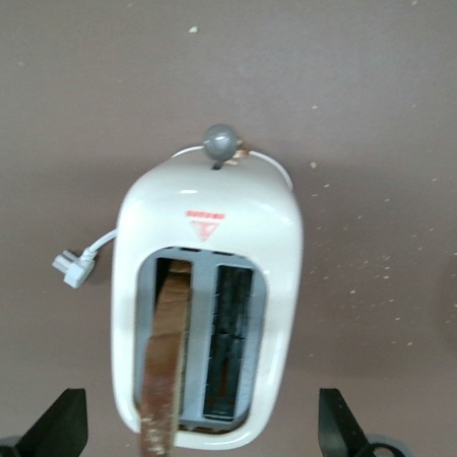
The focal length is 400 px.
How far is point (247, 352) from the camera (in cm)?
28.1
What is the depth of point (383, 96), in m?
0.370
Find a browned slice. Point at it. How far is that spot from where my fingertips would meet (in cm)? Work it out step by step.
Where the fingertips would meet: pixel (204, 396), depth ≈ 16.4 cm
Browned slice: pixel (166, 347), depth ≈ 22.4 cm
Forward = object depth - fingertip depth = 22.4 - 16.4 = 6.0 cm
Right of the fingertips ≈ -2.5 cm
Down from the fingertips ≈ -0.5 cm
Distance = √(forward² + right² + down²) = √(6.0² + (-2.5)² + (-0.5)²) = 6.5 cm
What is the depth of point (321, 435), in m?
0.146
